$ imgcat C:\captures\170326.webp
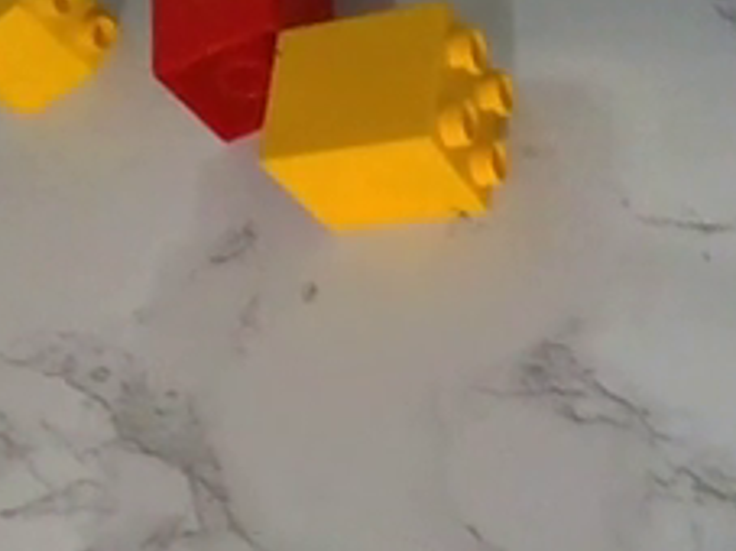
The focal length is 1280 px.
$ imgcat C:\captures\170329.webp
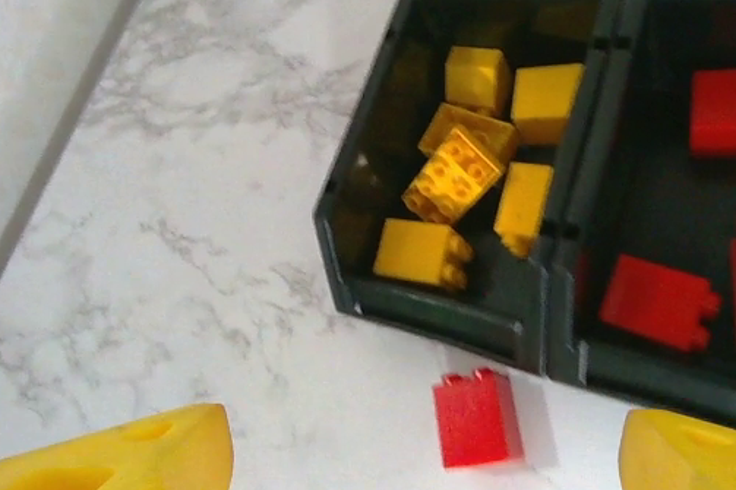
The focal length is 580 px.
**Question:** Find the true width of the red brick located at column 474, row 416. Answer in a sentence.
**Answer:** My estimate is 3.8 cm.

